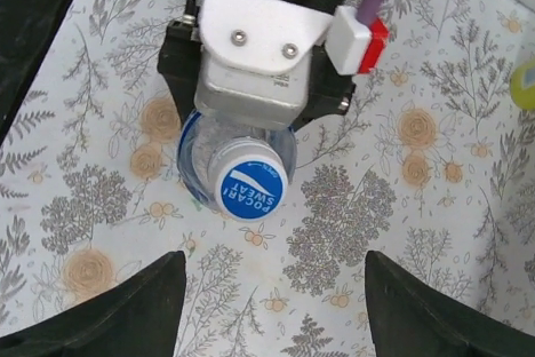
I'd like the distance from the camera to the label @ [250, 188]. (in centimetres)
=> 17.4
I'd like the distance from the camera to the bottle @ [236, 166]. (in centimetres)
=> 17.0
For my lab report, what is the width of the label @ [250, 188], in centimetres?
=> 2.4
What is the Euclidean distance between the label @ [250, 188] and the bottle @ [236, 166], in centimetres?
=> 1.1
